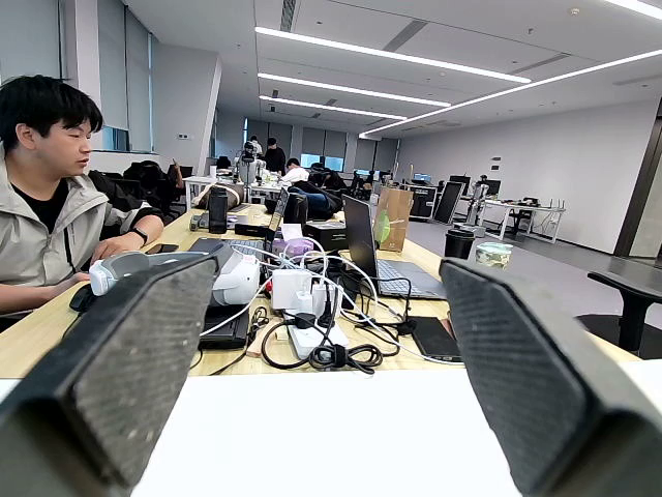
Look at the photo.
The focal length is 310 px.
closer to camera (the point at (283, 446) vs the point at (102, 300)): The point at (102, 300).
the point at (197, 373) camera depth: 47.1 cm.
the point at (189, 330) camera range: 8.2 cm.
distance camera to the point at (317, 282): 64.3 cm.
